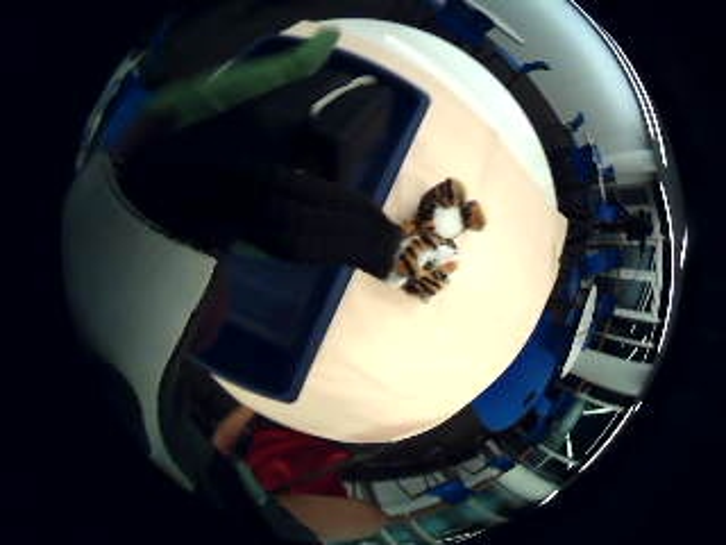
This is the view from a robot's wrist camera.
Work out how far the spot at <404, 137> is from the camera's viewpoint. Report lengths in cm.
16.0 cm
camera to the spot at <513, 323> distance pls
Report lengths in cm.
35.1 cm
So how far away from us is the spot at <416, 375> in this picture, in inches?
11.9 in
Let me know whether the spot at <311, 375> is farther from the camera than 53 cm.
No
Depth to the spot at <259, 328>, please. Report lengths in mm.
229 mm
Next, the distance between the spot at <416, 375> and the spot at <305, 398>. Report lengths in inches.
9.0 in
